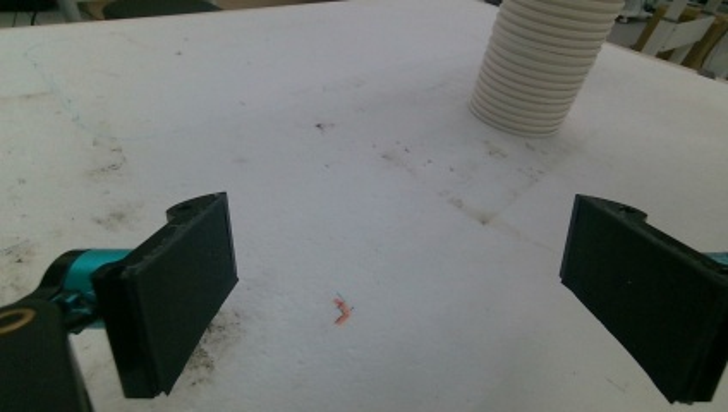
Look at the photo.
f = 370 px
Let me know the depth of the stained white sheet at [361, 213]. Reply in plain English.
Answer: That's 18.6 centimeters.
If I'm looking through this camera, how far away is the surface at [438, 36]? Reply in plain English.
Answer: Maybe 44.7 centimeters.
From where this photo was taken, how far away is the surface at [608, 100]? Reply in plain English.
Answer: Roughly 36.0 centimeters.
